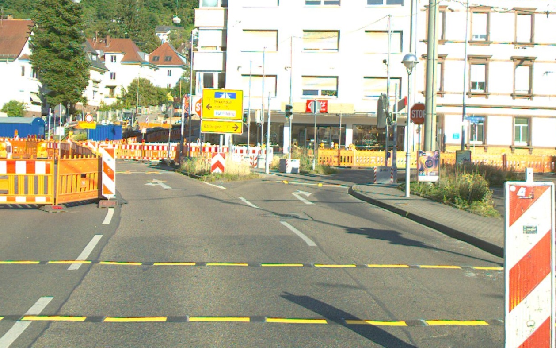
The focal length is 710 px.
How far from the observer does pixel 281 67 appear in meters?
49.0

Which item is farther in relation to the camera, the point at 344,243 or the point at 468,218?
the point at 468,218

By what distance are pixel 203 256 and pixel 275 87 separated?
40.4 m

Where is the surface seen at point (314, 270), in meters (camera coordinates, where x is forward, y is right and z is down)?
(8.75, 0.44, 1.11)

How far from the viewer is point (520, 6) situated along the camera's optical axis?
158 feet

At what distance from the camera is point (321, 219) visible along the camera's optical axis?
46.5 ft

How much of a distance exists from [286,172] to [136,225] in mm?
19536

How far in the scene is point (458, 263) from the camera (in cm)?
949

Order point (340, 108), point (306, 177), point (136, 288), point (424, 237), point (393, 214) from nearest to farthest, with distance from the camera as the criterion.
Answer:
1. point (136, 288)
2. point (424, 237)
3. point (393, 214)
4. point (306, 177)
5. point (340, 108)

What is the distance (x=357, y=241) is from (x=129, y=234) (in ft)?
11.8

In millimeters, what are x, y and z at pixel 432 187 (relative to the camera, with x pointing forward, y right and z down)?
(20183, 4298, 351)

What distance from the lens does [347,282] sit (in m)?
7.98

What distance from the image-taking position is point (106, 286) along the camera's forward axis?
7.39 meters

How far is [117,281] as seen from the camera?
7778 mm

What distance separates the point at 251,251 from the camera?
9.99 m

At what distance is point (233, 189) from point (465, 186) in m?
7.17

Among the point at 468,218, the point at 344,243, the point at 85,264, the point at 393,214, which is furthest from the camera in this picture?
the point at 393,214

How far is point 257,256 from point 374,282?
199cm

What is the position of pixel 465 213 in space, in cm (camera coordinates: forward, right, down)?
(1546, 399, 79)

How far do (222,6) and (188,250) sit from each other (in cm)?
4557

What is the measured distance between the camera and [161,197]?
18.8 m

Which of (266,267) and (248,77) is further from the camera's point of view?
(248,77)

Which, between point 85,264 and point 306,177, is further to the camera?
point 306,177
